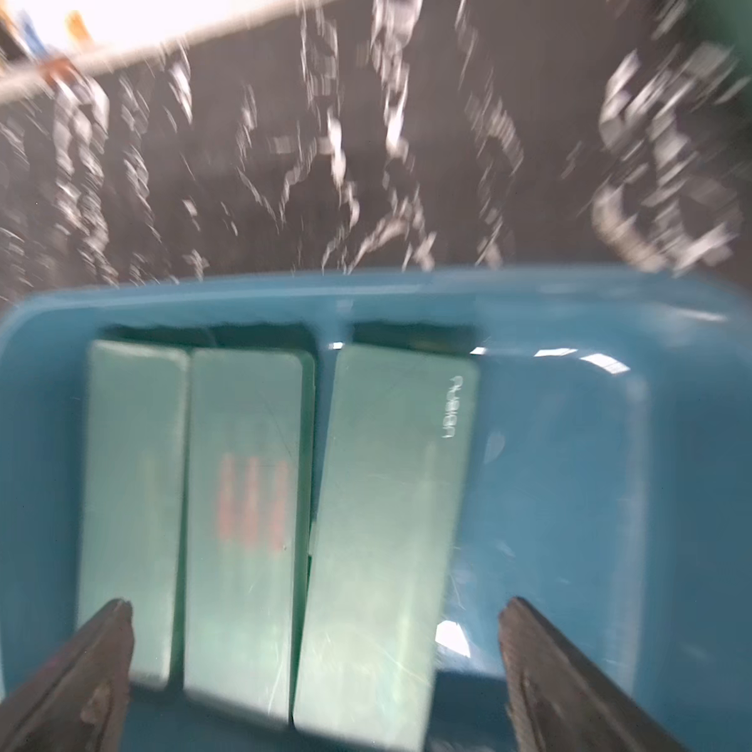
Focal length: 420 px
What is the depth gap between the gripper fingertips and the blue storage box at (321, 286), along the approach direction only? ~4.3in.
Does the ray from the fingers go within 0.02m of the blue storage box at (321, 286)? No.
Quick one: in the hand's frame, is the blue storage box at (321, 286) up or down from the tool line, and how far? 1.7in up.
